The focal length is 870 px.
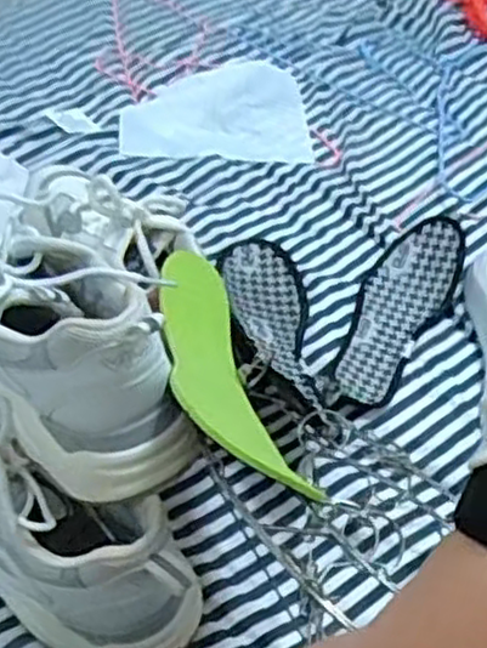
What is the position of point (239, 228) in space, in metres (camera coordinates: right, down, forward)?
(-0.004, -0.086, 0.817)

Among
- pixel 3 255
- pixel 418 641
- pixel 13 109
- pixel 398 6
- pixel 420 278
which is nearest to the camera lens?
pixel 418 641

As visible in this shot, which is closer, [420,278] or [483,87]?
[420,278]

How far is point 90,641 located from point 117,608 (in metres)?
0.03

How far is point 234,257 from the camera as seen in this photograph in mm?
770

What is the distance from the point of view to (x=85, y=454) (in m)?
0.46

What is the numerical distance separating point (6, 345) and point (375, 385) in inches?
13.26

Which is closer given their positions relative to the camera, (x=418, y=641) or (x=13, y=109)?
(x=418, y=641)

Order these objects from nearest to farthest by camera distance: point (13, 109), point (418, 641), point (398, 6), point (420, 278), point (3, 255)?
point (418, 641), point (3, 255), point (420, 278), point (13, 109), point (398, 6)

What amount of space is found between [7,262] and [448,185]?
0.51m

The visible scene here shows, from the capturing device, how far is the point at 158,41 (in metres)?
0.99

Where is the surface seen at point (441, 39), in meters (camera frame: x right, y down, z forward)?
(0.228, -0.327, 1.073)

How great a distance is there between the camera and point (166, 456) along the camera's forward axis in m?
0.47

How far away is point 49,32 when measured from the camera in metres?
0.97

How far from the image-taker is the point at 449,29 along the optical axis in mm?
1089

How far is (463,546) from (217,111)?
2.338 ft

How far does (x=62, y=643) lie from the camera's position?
0.50m

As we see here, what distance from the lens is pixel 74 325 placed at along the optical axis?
0.43 meters

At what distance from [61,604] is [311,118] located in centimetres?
61.2

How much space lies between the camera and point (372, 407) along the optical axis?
67.5 cm

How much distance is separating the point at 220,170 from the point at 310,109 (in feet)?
0.46

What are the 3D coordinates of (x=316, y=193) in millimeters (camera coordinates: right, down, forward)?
(69, -124, 865)

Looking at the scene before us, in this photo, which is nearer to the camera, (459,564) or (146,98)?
(459,564)
